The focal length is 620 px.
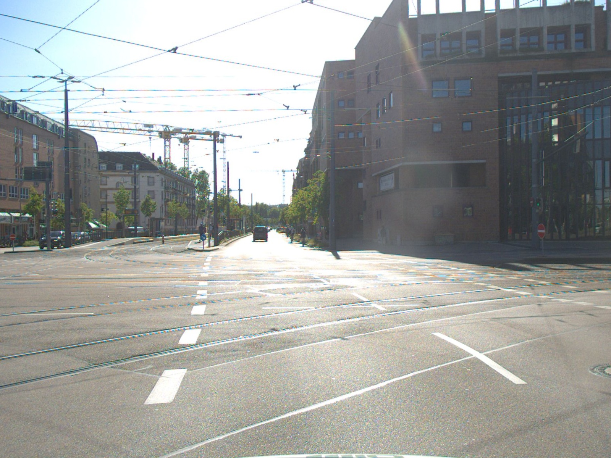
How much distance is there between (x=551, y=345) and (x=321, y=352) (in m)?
2.85

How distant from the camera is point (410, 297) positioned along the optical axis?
44.9 ft

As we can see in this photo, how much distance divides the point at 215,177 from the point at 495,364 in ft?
166

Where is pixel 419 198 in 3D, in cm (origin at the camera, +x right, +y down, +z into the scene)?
(944, -242, 5062)

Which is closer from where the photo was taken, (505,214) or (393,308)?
(393,308)

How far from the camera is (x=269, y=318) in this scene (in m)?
11.1

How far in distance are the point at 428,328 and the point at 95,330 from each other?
208 inches

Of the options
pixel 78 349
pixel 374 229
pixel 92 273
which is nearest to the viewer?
pixel 78 349

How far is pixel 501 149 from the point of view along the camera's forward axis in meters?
49.9

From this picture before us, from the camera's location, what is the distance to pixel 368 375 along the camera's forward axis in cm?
644

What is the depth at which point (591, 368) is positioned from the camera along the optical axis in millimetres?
6436

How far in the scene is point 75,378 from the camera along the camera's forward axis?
703 centimetres

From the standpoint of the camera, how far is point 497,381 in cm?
609

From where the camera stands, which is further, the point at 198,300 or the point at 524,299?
the point at 198,300

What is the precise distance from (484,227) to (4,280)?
1492 inches

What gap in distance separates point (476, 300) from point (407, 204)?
126 feet

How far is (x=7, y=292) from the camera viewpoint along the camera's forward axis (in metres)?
16.8

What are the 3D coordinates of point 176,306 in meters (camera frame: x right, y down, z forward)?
(-2.73, 1.57, 13.17)

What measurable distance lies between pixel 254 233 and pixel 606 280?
6044 cm

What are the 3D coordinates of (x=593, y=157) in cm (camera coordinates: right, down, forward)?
(2170, -516, 4579)

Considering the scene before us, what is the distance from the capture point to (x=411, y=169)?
171ft

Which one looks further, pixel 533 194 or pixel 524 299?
pixel 533 194

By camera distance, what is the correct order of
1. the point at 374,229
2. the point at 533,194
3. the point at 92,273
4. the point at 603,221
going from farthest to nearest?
the point at 374,229
the point at 603,221
the point at 533,194
the point at 92,273
